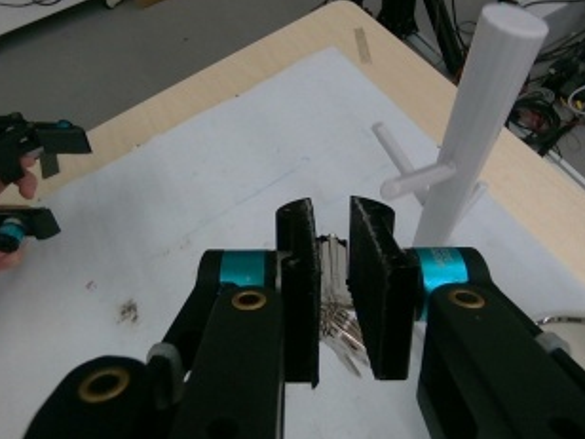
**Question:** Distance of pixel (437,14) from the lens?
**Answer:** 121.5 cm

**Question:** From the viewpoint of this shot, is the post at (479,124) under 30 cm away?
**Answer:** yes

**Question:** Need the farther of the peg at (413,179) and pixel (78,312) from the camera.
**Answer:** pixel (78,312)

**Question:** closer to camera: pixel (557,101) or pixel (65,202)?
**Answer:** pixel (65,202)

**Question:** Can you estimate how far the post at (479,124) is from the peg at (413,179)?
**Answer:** 3.1 cm

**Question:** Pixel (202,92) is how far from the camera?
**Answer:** 52.4 cm

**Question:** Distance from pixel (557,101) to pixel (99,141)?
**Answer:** 127.2 cm

